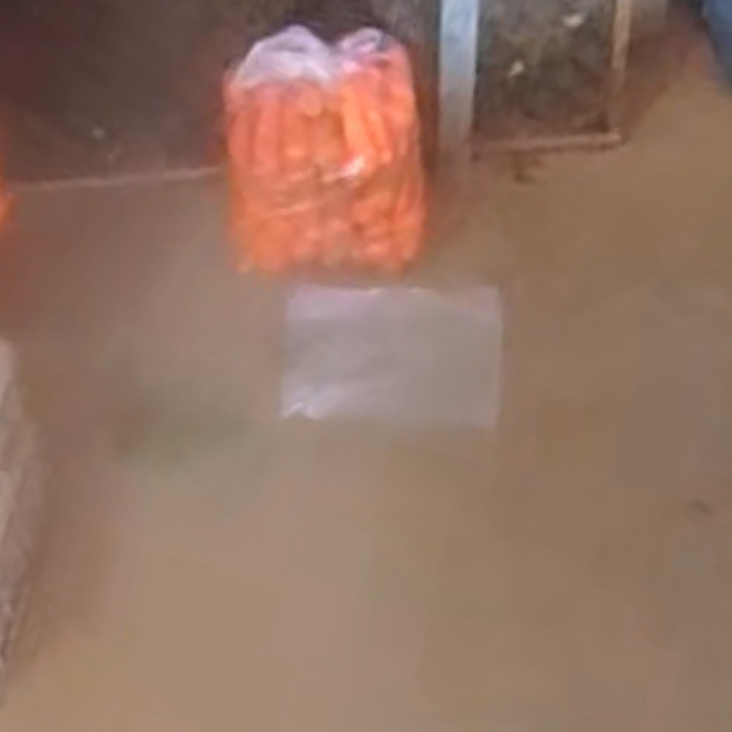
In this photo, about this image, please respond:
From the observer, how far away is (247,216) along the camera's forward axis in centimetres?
193.0

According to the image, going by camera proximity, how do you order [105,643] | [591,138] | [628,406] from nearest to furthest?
[105,643] → [628,406] → [591,138]

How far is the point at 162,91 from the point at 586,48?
0.63 m

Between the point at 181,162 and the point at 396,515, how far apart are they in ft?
2.19

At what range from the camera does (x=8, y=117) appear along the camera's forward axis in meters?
2.12

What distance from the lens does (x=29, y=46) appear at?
206.6cm

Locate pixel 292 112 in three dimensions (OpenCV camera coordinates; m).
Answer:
(-0.096, -0.326, 1.856)

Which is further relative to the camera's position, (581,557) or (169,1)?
(169,1)

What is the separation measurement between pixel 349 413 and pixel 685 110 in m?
0.87

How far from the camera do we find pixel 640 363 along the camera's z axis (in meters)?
2.06

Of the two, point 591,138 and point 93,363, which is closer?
point 93,363

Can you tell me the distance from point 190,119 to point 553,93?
1.779ft

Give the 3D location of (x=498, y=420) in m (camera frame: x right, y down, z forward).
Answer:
(0.183, 0.076, 1.988)

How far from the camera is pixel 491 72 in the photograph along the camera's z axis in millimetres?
2091

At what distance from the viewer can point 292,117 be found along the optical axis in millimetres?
1857

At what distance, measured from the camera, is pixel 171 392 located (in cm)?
200.9

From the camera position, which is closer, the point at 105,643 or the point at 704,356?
the point at 105,643

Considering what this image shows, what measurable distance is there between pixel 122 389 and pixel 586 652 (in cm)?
74.6

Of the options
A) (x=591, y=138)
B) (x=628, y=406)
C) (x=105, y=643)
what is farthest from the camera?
(x=591, y=138)

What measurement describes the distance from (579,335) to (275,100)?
1.933ft

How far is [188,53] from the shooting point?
2119 mm

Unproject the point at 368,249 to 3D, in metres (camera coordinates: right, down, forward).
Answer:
(0.002, -0.162, 2.013)

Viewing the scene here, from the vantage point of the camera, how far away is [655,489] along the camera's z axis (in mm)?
1848
